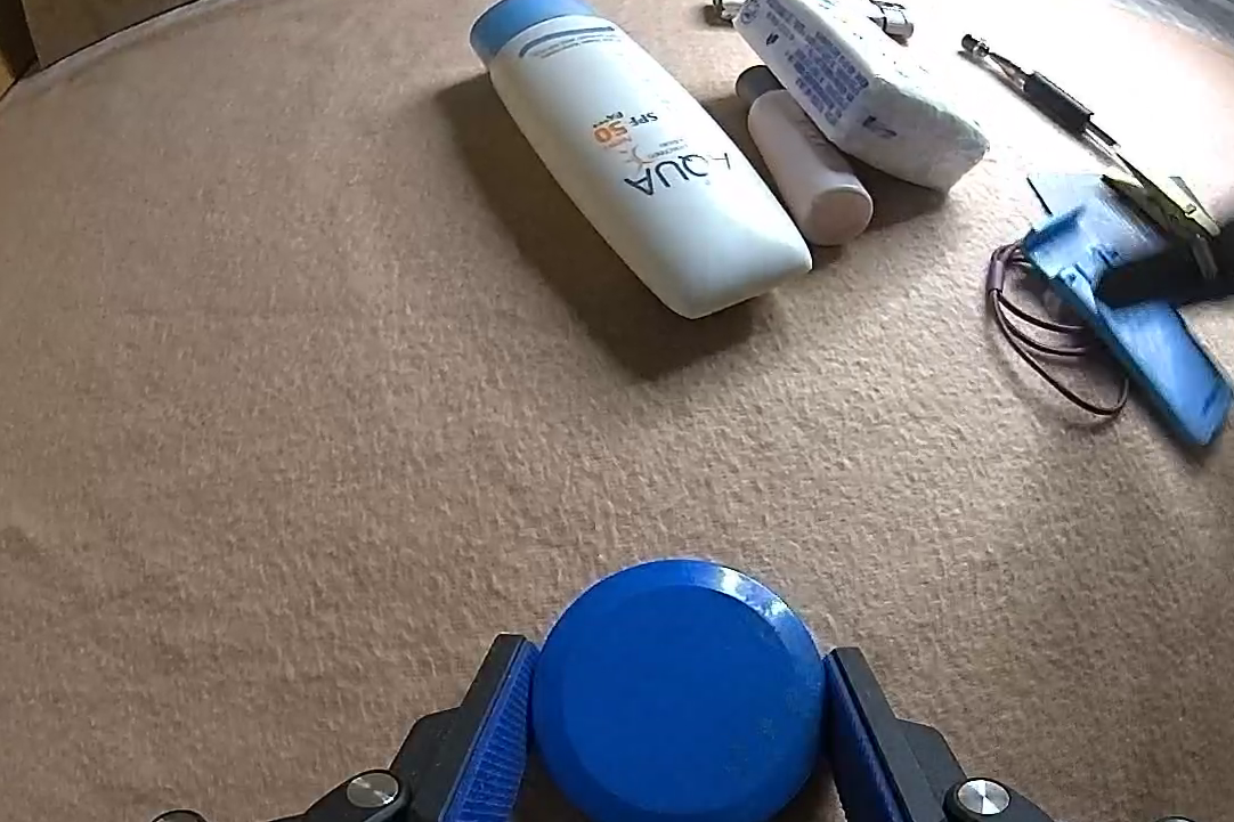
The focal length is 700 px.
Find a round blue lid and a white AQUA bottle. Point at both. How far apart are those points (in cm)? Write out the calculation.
Round blue lid: pixel (676, 700), depth ≈ 10.8 cm
White AQUA bottle: pixel (642, 153), depth ≈ 15.6 cm
Gap across the image ≈ 11.3 cm
Depth gap = 15.6 − 10.8 = 4.8 cm
Distance = √(gap across the image² + depth gap²) = √(11.3² + 4.8²) = 12.3 cm
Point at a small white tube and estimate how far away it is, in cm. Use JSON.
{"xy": [808, 159], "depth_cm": 16.8}
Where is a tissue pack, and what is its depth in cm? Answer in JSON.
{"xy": [859, 84], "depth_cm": 15.5}
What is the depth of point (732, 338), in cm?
16.2
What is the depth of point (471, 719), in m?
0.094
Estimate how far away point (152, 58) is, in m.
0.236
